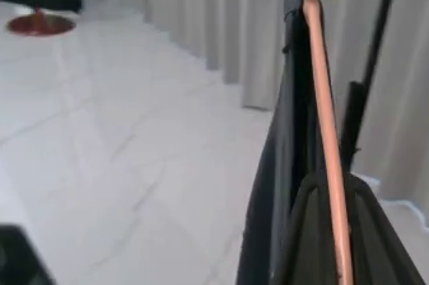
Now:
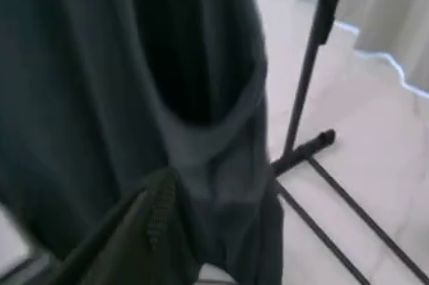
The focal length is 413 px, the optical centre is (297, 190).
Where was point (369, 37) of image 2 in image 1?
[390, 187]
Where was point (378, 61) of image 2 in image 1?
[400, 208]
